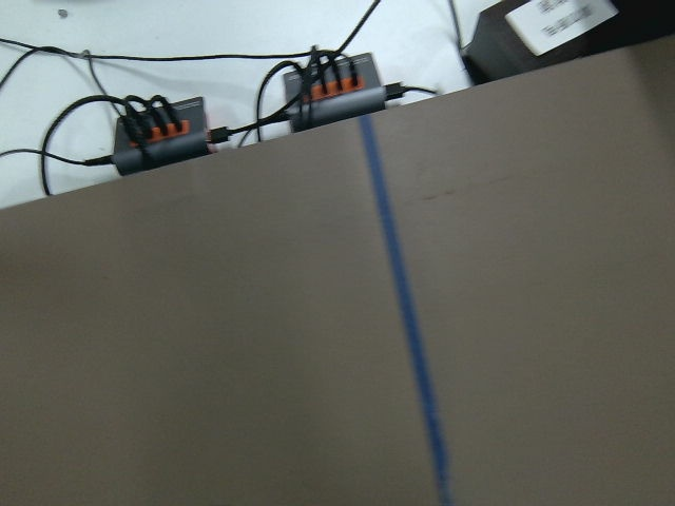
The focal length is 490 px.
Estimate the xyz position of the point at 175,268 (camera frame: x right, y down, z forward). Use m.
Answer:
(-0.120, 0.012, 0.359)

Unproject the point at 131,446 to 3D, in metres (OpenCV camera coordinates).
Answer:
(-0.141, 0.133, 0.332)

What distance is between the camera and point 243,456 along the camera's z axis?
1.063 feet

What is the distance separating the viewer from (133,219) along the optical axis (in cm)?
37.1

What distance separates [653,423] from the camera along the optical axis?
0.306m

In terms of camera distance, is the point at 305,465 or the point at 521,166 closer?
the point at 305,465

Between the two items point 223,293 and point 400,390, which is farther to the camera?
point 223,293

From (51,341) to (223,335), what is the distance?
0.128 meters

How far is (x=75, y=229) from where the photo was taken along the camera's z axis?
1.227 feet

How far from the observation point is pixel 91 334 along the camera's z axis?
35.3cm

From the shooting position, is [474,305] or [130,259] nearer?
[474,305]

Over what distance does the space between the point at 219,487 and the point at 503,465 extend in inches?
7.25

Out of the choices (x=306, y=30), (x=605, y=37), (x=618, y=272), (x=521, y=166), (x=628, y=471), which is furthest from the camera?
(x=306, y=30)

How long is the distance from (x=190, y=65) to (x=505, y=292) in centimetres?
39.7

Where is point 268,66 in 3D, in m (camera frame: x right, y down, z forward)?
(-0.073, -0.191, 0.505)

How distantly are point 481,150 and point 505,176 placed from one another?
0.027 meters

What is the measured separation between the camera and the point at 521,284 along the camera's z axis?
334mm

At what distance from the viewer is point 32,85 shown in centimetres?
53.2

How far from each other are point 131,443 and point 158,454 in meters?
0.021

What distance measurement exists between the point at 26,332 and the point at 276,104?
294 millimetres

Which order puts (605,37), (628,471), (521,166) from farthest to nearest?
(605,37) → (521,166) → (628,471)

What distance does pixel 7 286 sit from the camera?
0.368 m

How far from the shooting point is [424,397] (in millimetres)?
322
